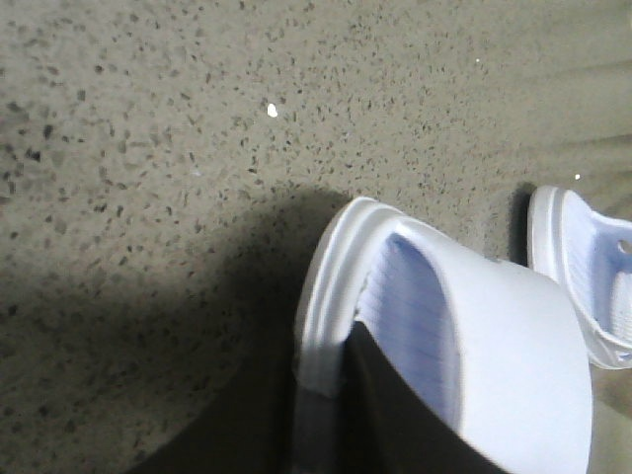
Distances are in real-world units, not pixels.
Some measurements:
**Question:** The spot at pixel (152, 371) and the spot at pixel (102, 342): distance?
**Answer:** 16 millimeters

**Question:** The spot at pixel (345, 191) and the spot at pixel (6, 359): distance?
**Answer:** 121 millimeters

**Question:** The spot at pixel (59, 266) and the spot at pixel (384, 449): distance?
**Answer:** 84 millimeters

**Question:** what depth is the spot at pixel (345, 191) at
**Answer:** 188 millimeters

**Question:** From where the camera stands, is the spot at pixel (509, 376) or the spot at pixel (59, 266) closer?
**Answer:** the spot at pixel (59, 266)

